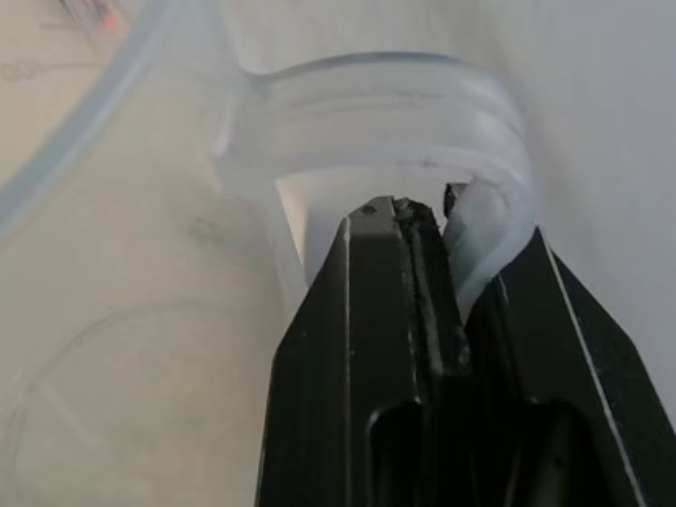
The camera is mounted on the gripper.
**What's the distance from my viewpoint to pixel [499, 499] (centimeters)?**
6.4

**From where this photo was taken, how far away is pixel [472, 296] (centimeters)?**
6.7

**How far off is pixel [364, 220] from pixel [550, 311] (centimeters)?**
2.4

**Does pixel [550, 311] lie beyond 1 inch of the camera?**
Yes

